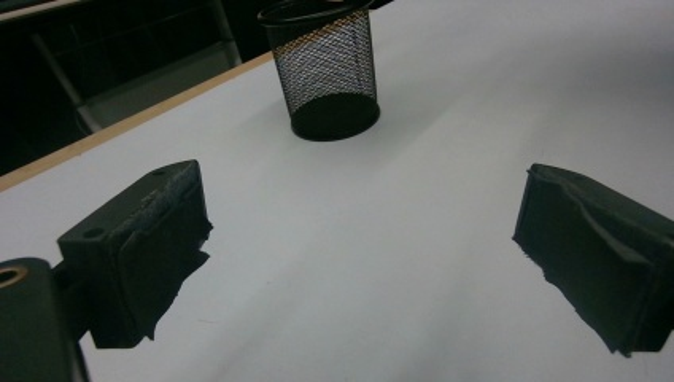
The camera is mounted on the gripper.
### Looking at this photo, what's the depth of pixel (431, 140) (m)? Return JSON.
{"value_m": 0.269}

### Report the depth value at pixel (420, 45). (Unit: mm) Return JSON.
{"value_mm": 439}

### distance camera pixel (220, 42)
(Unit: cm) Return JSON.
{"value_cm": 180.2}

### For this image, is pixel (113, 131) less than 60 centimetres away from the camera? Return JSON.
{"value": true}

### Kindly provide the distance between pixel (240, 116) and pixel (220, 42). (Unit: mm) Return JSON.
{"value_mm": 1682}

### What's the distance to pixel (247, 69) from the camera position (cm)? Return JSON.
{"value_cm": 55.2}

